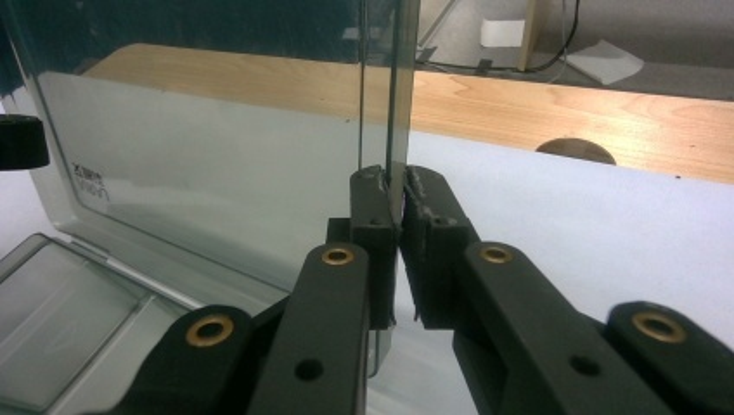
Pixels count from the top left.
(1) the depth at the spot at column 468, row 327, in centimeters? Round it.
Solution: 7
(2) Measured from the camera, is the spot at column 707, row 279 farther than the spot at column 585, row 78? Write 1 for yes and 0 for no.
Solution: 0
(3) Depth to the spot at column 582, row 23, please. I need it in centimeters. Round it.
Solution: 156
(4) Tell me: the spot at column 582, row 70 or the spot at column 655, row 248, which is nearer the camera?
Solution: spot at column 655, row 248
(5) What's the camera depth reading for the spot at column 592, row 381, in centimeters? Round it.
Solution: 5
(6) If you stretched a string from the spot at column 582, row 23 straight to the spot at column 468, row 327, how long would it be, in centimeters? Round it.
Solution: 190
